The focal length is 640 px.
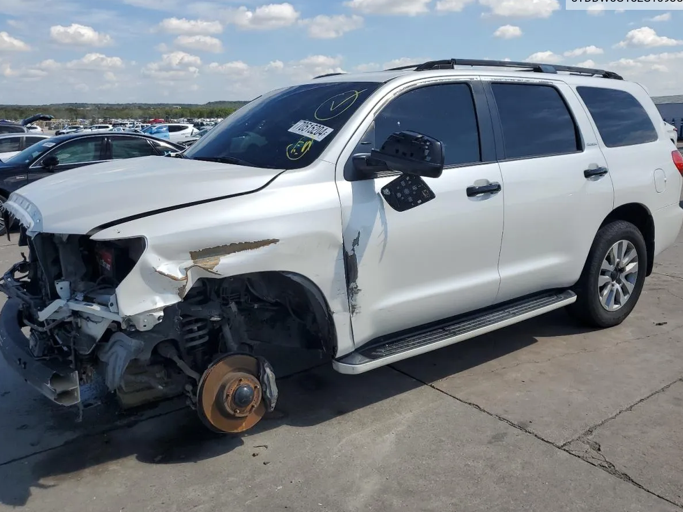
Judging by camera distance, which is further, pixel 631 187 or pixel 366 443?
pixel 631 187

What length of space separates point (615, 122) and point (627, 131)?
6.2 inches

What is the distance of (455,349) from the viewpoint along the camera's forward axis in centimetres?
499

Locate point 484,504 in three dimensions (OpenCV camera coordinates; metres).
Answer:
(0.68, 1.18, 3.02)

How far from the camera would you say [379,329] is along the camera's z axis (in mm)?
3745

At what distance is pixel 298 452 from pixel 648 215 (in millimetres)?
3627

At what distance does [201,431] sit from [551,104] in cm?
336

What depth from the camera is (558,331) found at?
537 centimetres

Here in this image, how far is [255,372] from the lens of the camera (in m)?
3.44

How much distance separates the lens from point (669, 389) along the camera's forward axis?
424cm

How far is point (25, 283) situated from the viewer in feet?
12.3

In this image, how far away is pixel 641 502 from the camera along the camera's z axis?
303 cm

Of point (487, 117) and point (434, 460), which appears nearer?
point (434, 460)

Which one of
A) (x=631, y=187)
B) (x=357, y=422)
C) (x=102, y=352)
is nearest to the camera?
(x=102, y=352)

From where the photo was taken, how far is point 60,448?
357 centimetres

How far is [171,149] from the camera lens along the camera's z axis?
11402 mm

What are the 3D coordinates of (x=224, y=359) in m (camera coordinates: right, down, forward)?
(-0.61, 0.54, 3.33)

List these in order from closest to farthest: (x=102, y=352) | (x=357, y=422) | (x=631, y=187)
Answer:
(x=102, y=352) < (x=357, y=422) < (x=631, y=187)

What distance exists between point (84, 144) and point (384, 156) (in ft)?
28.3

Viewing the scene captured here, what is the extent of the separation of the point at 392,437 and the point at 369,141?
1.70 meters

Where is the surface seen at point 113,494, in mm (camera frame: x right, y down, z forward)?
(-1125, 1179, 3124)

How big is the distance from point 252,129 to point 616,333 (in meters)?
3.39
